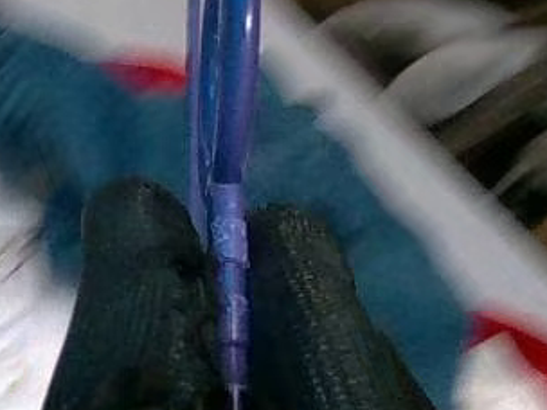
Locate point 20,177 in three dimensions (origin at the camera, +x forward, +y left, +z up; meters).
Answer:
(0.352, 0.128, 0.013)

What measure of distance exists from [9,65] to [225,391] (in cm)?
31.9

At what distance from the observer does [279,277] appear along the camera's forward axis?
0.075 meters

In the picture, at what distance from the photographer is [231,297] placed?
75mm

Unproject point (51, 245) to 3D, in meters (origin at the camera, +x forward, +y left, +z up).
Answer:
(0.361, 0.114, -0.022)

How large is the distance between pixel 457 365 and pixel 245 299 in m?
0.448

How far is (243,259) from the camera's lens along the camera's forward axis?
0.079 meters

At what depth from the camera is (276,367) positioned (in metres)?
0.068

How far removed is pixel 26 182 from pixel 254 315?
30.5 cm

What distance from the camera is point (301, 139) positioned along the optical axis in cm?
56.9

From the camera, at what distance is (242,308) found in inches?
2.94

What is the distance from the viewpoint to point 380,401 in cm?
6.5

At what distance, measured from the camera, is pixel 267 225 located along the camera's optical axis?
0.271 feet

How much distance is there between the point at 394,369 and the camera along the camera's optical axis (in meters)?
0.069

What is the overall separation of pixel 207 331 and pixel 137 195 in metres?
0.021

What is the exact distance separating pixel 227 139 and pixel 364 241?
18.01 inches

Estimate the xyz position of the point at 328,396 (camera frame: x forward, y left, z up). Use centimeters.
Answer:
(6.3, -0.4, -1.6)
